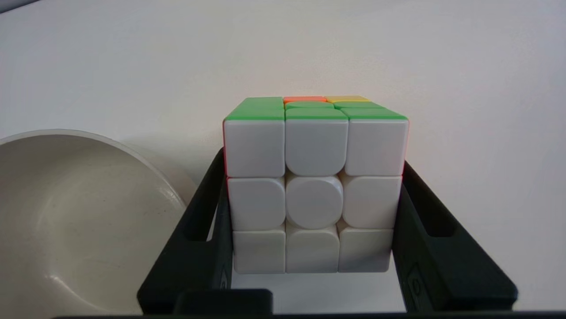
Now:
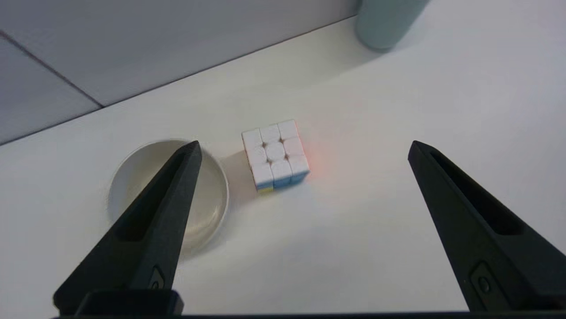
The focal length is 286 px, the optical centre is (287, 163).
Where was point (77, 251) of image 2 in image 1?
out of view
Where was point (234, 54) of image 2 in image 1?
out of view
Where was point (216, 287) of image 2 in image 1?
out of view
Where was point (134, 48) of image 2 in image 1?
out of view
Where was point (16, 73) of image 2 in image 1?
out of view
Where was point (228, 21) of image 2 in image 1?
out of view
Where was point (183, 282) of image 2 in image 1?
out of view
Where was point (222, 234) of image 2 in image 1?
hidden
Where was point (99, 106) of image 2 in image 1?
out of view
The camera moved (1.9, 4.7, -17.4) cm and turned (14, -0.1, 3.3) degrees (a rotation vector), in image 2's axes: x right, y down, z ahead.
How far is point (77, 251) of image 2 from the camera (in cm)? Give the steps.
Same point in image 1: out of view, so can't triangulate
Estimated depth ≈ 31.4 cm
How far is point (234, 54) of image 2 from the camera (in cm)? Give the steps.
Same point in image 1: out of view, so can't triangulate
Estimated depth ≈ 37.2 cm
